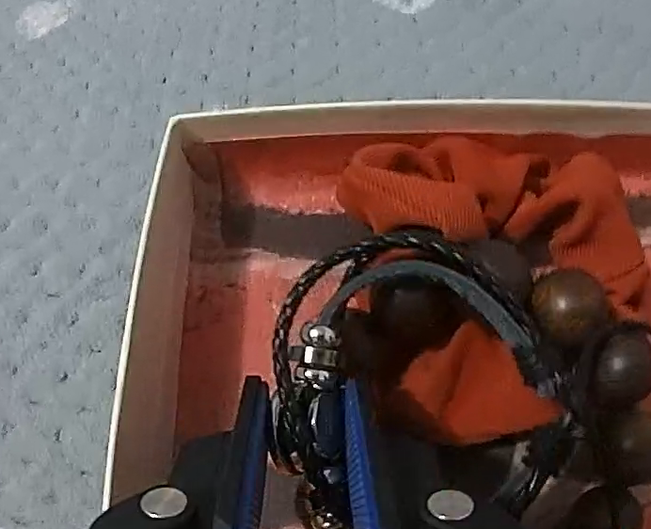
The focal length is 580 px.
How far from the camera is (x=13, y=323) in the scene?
169mm

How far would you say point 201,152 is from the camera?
0.175 meters

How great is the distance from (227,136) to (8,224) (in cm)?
9.2

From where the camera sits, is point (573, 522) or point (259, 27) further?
point (259, 27)

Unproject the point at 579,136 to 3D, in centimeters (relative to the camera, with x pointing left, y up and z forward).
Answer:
(-8.2, 4.1, 17.2)

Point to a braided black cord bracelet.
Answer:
(306, 406)

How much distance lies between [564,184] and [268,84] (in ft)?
0.418

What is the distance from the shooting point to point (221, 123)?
6.58 inches

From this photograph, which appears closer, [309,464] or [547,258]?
[309,464]

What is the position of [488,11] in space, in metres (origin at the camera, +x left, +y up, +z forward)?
(-0.077, 0.116, 0.245)

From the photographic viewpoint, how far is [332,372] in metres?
0.117

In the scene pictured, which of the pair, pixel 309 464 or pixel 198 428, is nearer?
pixel 309 464

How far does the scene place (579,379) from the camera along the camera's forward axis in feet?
0.386

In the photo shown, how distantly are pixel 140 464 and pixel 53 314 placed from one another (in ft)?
0.231

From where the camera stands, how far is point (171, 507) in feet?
0.250

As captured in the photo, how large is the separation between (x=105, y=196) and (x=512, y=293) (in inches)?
5.62

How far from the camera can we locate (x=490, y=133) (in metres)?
0.169

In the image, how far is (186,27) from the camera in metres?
0.248

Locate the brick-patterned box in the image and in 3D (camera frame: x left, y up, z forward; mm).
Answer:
(141,312), at (44, -12, 136)
